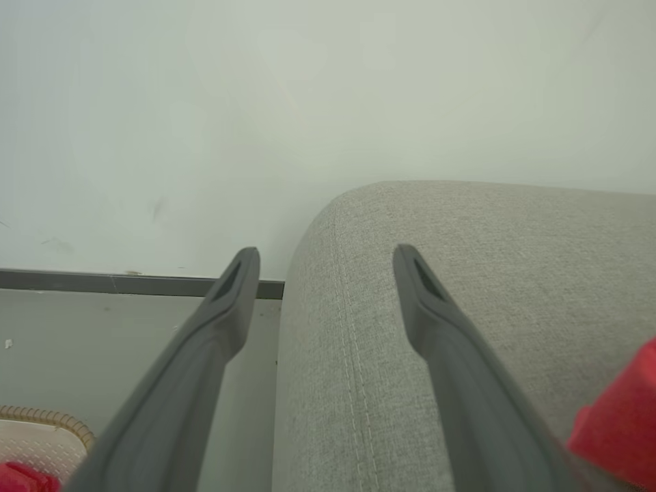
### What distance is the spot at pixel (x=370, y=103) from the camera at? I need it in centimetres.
37.8 cm

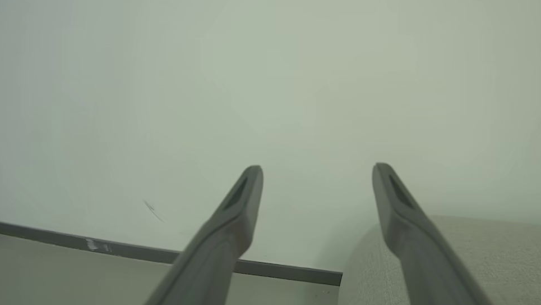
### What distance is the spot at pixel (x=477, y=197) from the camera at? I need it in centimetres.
46.9 cm

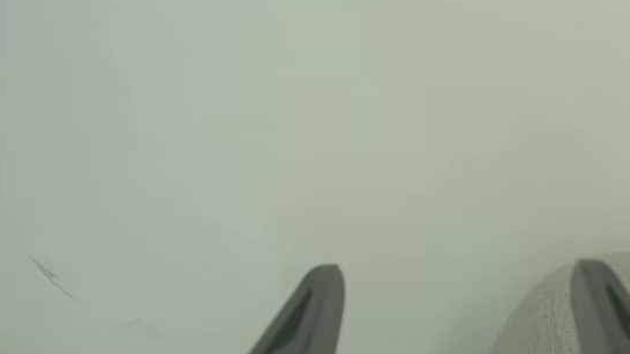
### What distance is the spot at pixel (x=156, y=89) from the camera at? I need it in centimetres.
51.6 cm

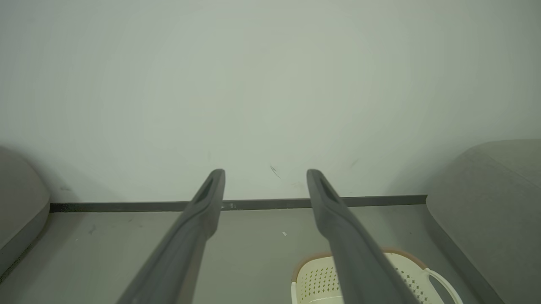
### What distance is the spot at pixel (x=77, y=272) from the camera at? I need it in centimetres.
51.9 cm

